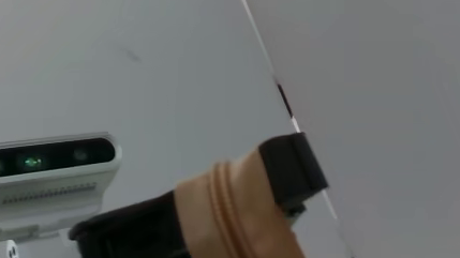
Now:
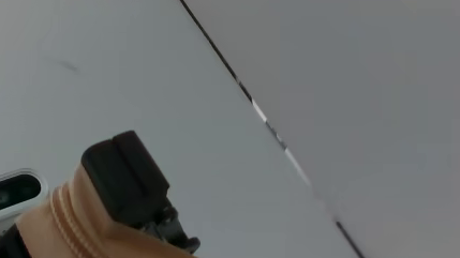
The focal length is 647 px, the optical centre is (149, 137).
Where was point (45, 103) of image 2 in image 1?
[99, 82]
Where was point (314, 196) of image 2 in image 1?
[336, 228]
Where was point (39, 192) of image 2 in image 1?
[113, 157]
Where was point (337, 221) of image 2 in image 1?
out of view
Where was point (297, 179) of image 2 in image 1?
[323, 208]
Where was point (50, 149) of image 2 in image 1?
[94, 127]
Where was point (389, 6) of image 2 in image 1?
[459, 59]
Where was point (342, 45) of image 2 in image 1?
[402, 87]
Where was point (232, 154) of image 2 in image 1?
hidden
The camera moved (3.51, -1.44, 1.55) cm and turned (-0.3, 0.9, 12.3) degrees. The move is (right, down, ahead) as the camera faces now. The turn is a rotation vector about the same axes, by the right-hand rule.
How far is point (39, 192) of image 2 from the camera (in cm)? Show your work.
Match in image 1: (113, 157)
Lens distortion: small
With the camera's turn undone = (113, 157) rotated by (0.3, -0.9, -12.3) degrees = (108, 162)
Disparity in x = 108 − 39 = 69 px
Pixels from centre = 108 − 149 = -41 px
Depth = (focal length × move right − pixels from centre × move ahead) ÷ disparity = (647 × 3.51 − (-41) × 1.55) ÷ 69 = (2270.97 − (-63.55)) ÷ 69 = 2334.52 ÷ 69 = 33.8 cm
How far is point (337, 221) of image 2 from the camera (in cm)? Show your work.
Match in image 1: out of view, so can't triangulate
Estimated depth ≈ 80.7 cm
